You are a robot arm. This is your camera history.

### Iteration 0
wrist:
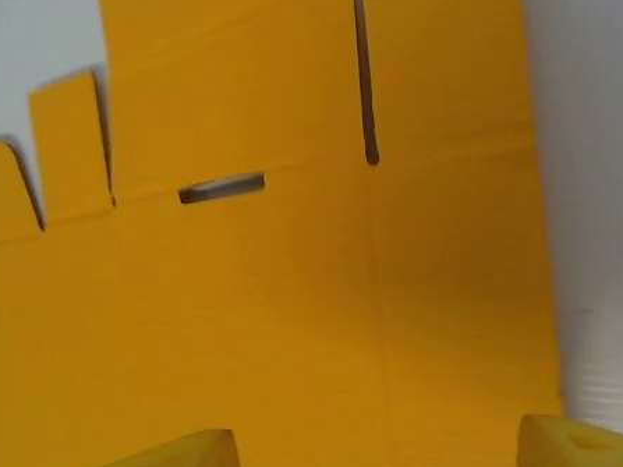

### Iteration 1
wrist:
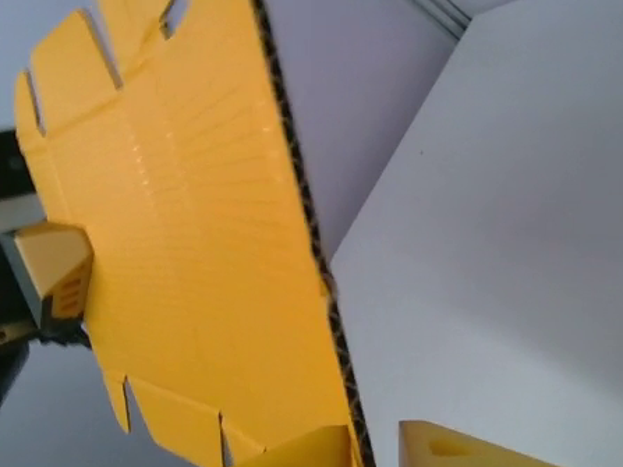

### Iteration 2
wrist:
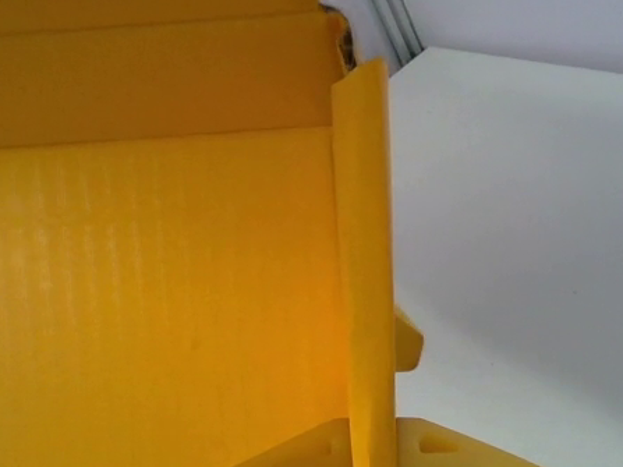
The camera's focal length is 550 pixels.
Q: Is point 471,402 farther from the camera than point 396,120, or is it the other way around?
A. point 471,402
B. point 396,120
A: B
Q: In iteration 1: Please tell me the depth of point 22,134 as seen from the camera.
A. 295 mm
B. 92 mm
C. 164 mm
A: A
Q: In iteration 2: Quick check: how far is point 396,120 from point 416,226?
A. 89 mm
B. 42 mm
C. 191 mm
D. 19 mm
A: C
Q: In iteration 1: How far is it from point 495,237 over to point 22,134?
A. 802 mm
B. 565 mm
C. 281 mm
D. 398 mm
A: D
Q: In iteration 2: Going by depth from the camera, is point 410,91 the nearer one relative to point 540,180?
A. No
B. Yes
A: A
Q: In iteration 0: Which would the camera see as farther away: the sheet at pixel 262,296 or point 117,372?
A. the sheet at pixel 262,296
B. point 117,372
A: B
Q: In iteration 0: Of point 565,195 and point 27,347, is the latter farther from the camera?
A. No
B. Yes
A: B
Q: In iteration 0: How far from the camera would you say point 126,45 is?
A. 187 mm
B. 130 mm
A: A
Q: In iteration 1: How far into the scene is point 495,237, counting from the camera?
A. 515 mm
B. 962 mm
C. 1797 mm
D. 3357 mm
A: A
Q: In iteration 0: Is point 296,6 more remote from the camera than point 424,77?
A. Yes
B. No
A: A
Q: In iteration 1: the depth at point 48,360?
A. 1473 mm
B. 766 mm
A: B
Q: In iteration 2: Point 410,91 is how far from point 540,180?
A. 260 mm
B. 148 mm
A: A
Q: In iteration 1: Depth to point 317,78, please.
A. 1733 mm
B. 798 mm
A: B
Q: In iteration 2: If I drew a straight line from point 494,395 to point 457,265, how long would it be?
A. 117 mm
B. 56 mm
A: A
